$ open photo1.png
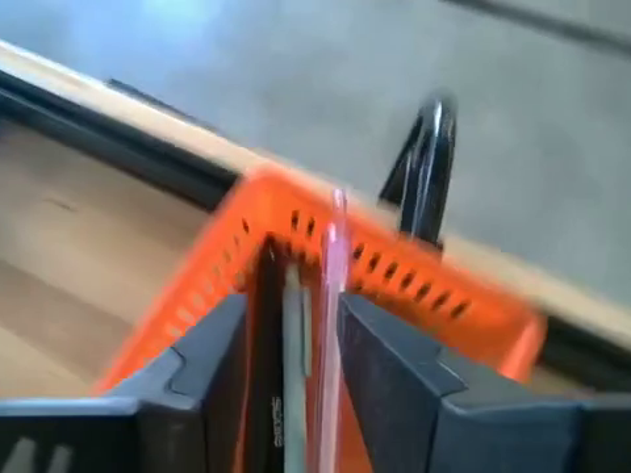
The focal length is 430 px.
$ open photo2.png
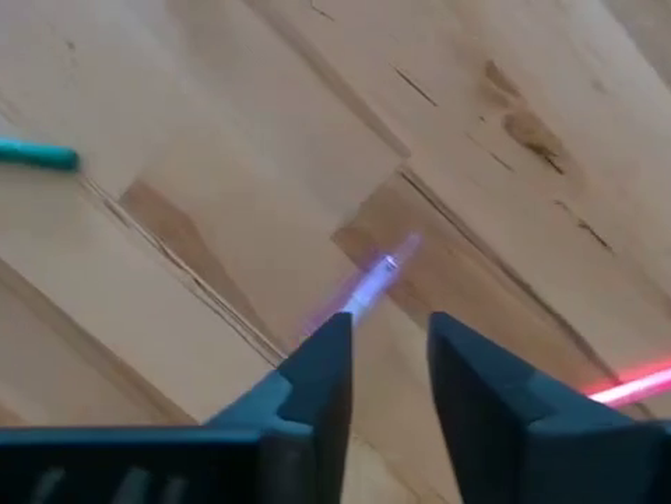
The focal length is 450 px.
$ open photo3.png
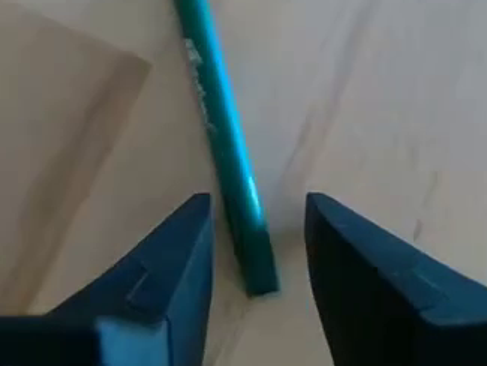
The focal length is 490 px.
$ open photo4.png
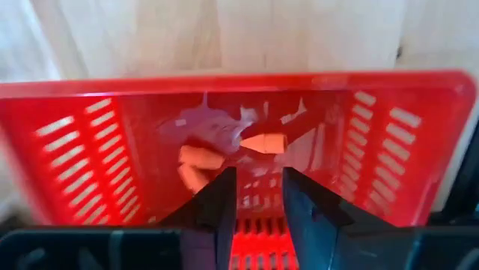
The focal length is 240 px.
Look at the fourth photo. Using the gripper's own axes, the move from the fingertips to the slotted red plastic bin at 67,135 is 3.4 inches left, 0.8 inches up and 0.1 inches forward.
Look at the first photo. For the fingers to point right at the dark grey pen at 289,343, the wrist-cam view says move down.
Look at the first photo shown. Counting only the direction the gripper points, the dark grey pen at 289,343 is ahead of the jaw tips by 2.2 inches.
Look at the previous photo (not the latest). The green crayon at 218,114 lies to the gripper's left.
